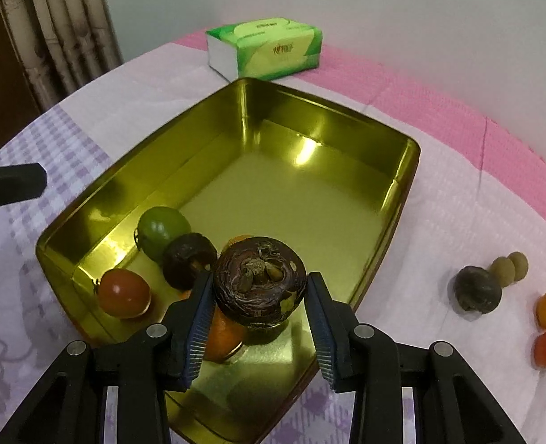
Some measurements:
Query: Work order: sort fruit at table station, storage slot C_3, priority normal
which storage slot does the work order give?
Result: The work order gives storage slot C_3.
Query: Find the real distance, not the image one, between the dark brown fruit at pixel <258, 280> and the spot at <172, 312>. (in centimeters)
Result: 3.7 cm
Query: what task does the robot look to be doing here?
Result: It seems to be moving pieces of fruit into or out of a bin.
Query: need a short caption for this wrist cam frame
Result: Gripper holding dark fruit over bin
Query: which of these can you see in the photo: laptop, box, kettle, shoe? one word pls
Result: Box
